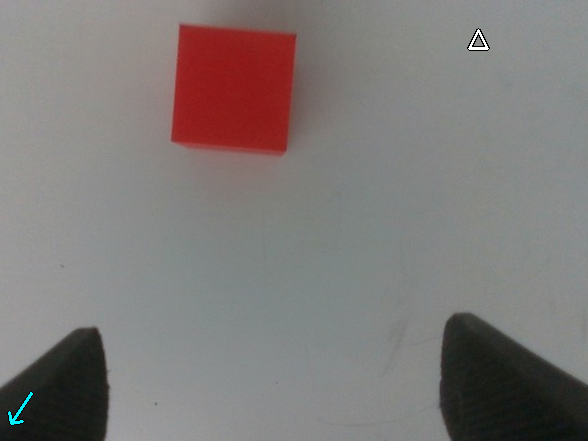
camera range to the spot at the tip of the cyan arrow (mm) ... 78
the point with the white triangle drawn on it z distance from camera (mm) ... 291
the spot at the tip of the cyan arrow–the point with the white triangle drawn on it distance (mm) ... 281
